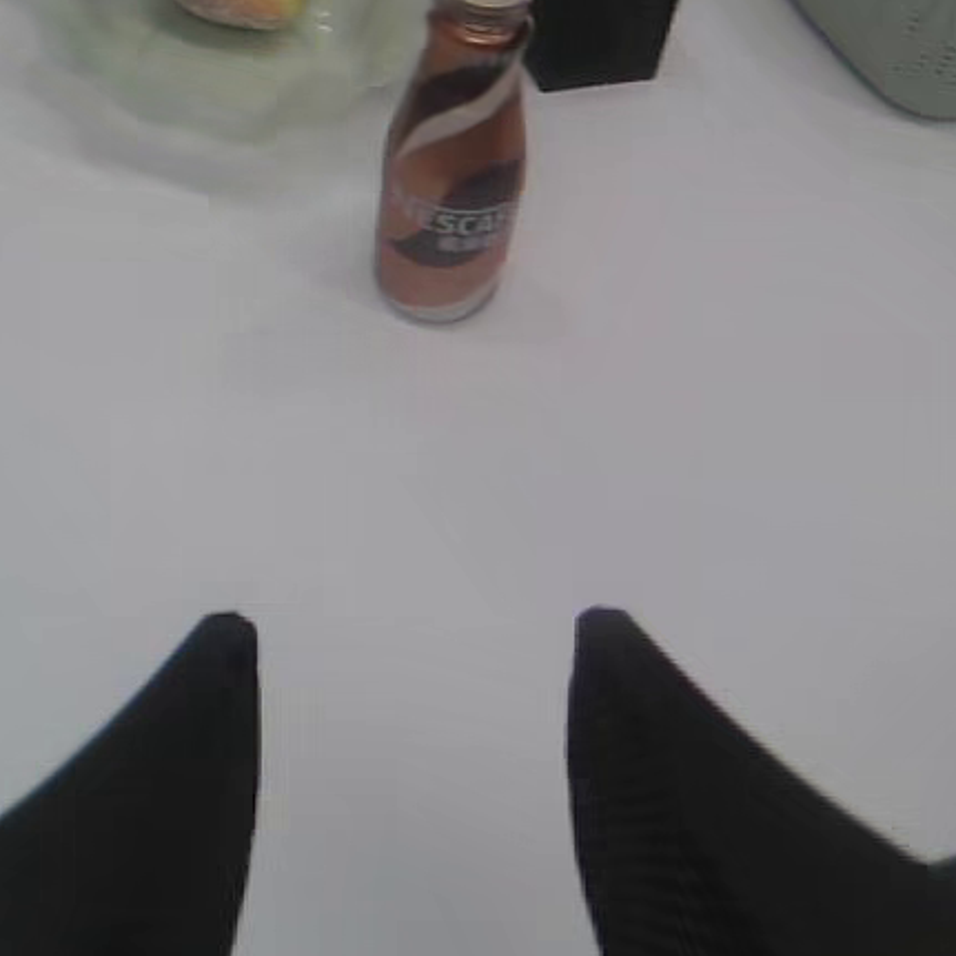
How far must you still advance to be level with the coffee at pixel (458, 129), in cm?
around 31.4 cm
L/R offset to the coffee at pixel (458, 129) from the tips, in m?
right 0.018 m
